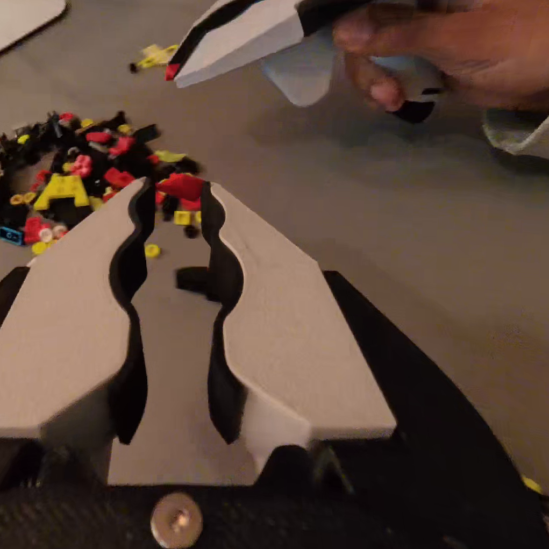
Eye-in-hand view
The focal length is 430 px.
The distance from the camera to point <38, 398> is 64 mm.
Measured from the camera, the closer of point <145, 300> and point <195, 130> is point <145, 300>.
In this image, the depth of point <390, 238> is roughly 263 mm.
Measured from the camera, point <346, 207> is 270 mm away.
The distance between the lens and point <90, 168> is 242 mm.
